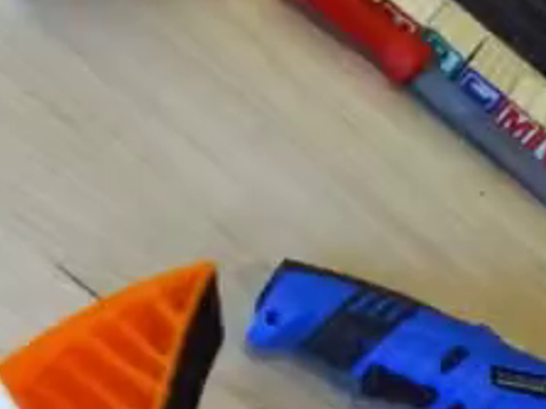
(1) Say whether the blue screwdriver at (x=451, y=378) sits closer to the lens than the spot at (x=378, y=52) does. (yes/no)
Solution: Yes.
(2) distance camera the spot at (x=67, y=131)
Solution: Roughly 16.7 in.
(3) If I'm looking through this camera, how far away is the spot at (x=280, y=204)?
Solution: Roughly 17.6 in.
